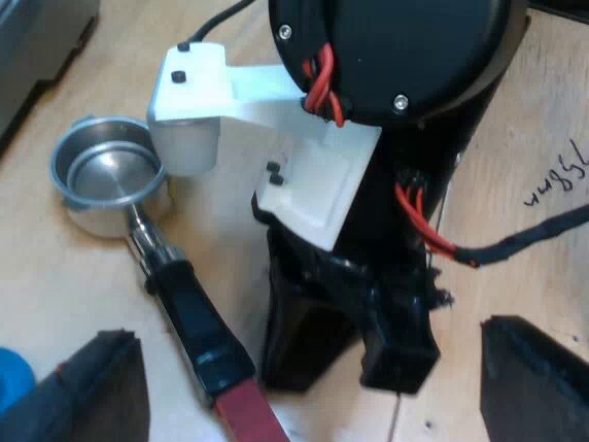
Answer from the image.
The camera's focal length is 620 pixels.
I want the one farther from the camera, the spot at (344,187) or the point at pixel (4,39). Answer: the point at pixel (4,39)
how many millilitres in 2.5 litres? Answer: 2500 ml
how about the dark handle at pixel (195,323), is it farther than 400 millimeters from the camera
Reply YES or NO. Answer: NO
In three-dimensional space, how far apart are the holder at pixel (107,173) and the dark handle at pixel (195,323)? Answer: approximately 103 millimeters
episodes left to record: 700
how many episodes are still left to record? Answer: 700 episodes
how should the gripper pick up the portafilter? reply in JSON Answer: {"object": "portafilter", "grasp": "close the fingers across the handle", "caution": "keep clear of the arm and its wiring, and lift slowly since the metal head is likely heavy"}
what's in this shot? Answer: A portafilter lies on a light wood surface next to a black robot arm with a white bracket and red wires, with gripper fingers at the bottom edges.
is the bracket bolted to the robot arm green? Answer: no, it's white
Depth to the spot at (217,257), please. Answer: approximately 343 millimeters
